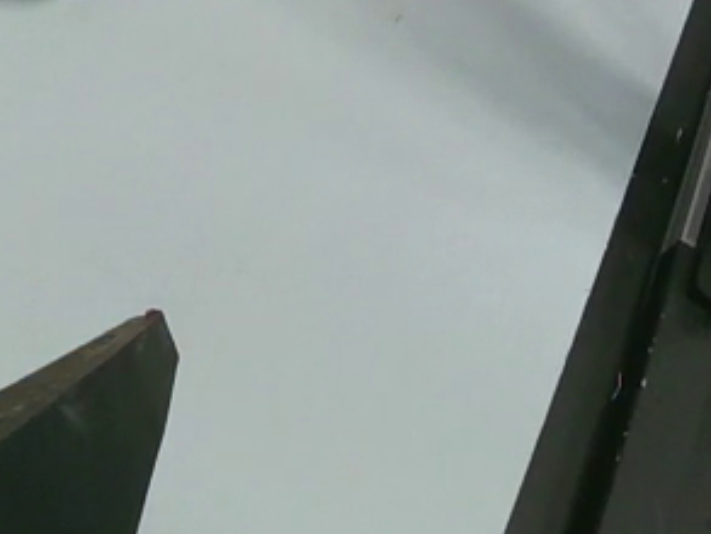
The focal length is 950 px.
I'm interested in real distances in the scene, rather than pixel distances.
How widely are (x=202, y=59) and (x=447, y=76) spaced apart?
13.7 cm

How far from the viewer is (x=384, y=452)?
420mm

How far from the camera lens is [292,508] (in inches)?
15.60

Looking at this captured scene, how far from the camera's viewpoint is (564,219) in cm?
51.3

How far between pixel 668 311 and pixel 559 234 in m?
0.073

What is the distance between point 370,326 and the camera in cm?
44.4

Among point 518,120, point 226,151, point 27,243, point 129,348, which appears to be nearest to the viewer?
point 129,348

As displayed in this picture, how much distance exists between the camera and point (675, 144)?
574 mm

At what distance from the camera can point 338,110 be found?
490 millimetres

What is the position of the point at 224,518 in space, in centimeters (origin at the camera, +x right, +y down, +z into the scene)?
(-5.1, 9.9, 38.6)

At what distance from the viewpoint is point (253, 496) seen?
1.290ft

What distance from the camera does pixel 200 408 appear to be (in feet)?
1.315

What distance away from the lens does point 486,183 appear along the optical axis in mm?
504

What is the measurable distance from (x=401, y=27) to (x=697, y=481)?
11.43 inches

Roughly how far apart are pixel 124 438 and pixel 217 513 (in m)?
0.265

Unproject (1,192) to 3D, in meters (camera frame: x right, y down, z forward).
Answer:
(-0.147, -0.031, 0.411)

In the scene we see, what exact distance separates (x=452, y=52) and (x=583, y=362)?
0.191 m

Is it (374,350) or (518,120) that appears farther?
(518,120)

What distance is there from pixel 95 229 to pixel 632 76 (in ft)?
1.132

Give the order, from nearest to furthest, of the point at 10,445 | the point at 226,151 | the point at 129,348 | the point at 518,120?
the point at 10,445
the point at 129,348
the point at 226,151
the point at 518,120

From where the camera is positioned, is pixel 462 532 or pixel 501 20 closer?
pixel 462 532

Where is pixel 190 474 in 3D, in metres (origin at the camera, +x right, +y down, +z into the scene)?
(-0.064, 0.082, 0.388)

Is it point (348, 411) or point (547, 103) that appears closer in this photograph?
point (348, 411)
